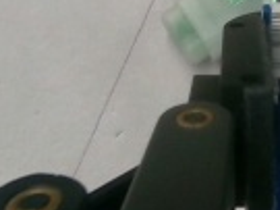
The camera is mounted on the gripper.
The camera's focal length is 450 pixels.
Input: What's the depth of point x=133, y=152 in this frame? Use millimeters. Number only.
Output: 160
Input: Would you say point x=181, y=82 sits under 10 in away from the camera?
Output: Yes.
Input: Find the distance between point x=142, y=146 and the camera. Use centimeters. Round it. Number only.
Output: 16
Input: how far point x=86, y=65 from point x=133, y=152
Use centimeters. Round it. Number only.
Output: 4
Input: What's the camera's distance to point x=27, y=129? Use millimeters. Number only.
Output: 170
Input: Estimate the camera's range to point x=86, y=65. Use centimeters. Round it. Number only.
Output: 17
